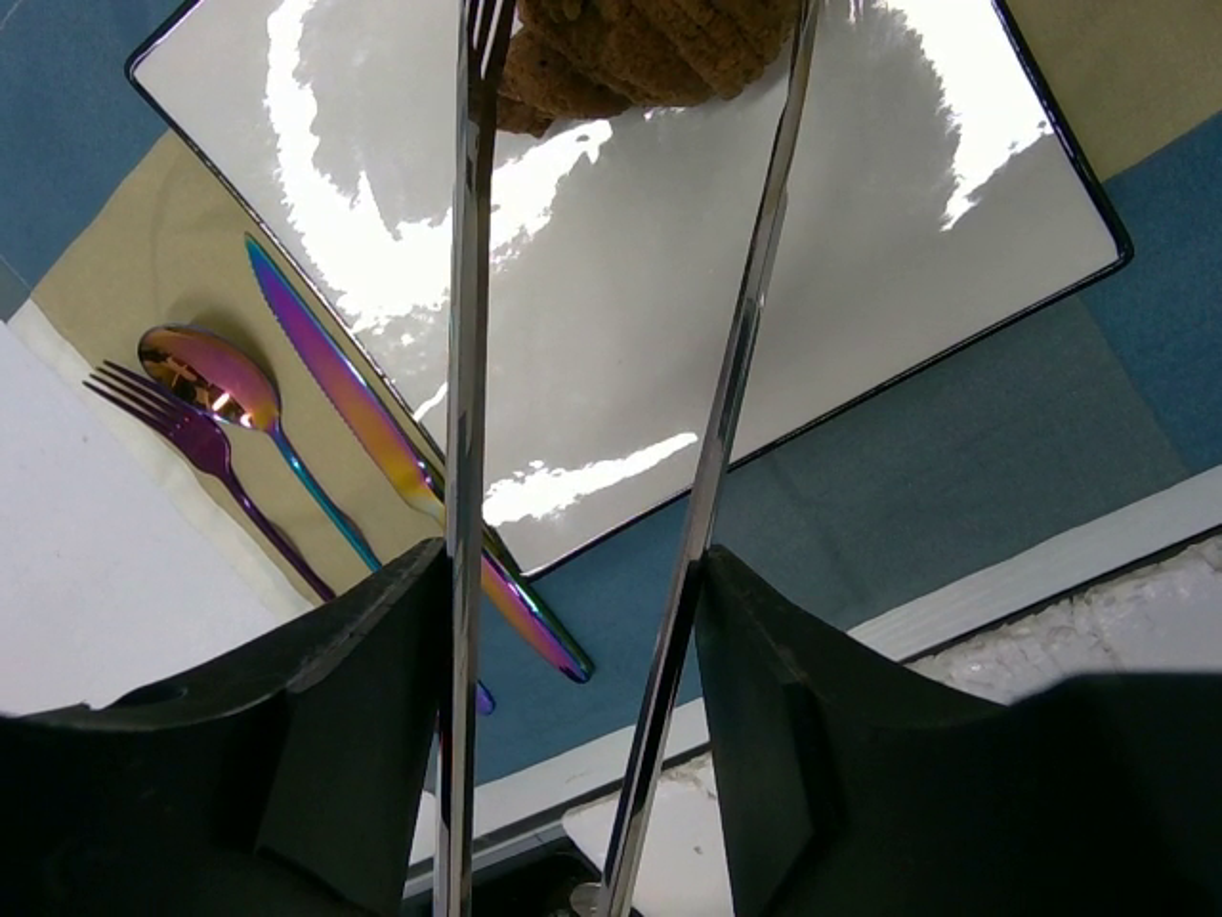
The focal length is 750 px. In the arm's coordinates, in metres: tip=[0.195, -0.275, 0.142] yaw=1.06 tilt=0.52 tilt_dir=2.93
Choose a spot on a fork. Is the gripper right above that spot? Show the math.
Fork: pixel (193, 430)
Where the gripper would land: (642, 397)
Error right in the picture ≈ -0.192 m
Error up in the picture ≈ -0.031 m
Picture right, in the arm's axes = (cos(yaw), sin(yaw)) = (cos(1.06), sin(1.06)) = (0.489, 0.872)
Picture up, in the arm's axes = (-sin(yaw), cos(yaw)) = (-0.872, 0.489)
Move = error right · picture right + error up · picture up = -0.192 · (0.489, 0.872) + (-0.031) · (-0.872, 0.489) = (-0.067, -0.183) m
Goal = tip + move = (0.195, -0.275) + (-0.067, -0.183) = (0.128, -0.458) m
Length of the move = √((-0.067)² + (-0.183)²) = 0.195 m
Lined up (within 0.02 m)? 0.195 ≥ 0.02, so no
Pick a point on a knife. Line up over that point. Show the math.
Knife: pixel (375, 428)
Where the gripper would land: (642, 397)
Error right in the picture ≈ -0.106 m
Error up in the picture ≈ -0.023 m
Picture right, in the arm's axes = (cos(yaw), sin(yaw)) = (cos(1.06), sin(1.06)) = (0.489, 0.872)
Picture up, in the arm's axes = (-sin(yaw), cos(yaw)) = (-0.872, 0.489)
Move = error right · picture right + error up · picture up = -0.106 · (0.489, 0.872) + (-0.023) · (-0.872, 0.489) = (-0.032, -0.104) m
Goal = tip + move = (0.195, -0.275) + (-0.032, -0.104) = (0.163, -0.379) m
Length of the move = √((-0.032)² + (-0.104)²) = 0.109 m
Lined up before moving (within 0.02 m)? 0.109 ≥ 0.02, so no
